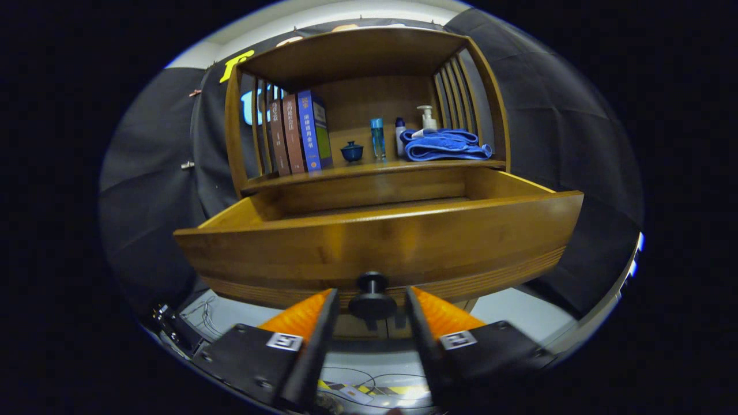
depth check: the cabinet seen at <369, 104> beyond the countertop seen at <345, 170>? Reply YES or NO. YES
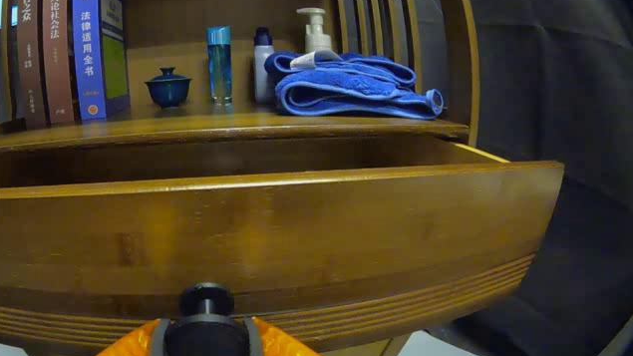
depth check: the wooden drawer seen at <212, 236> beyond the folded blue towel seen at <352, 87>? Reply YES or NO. NO
